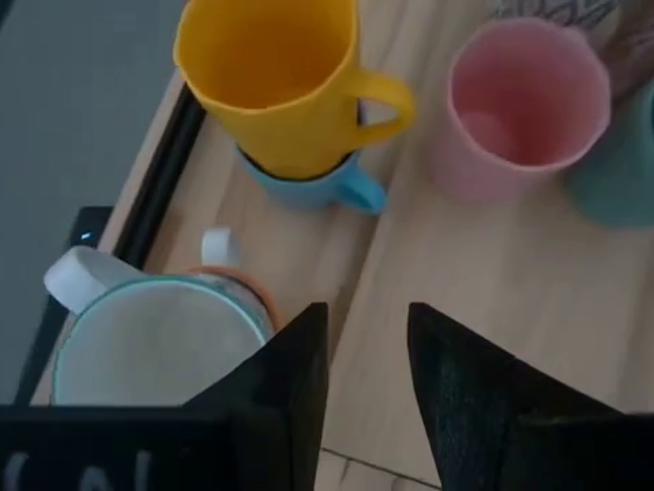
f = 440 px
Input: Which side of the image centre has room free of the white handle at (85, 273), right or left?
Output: Right.
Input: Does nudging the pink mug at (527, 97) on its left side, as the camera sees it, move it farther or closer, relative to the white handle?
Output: Farther.
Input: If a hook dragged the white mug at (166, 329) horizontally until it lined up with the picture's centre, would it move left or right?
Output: Right.
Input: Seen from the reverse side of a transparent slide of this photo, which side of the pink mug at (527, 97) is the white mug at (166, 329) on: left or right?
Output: Right.
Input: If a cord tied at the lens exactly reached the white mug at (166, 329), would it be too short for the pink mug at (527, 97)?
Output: Yes.
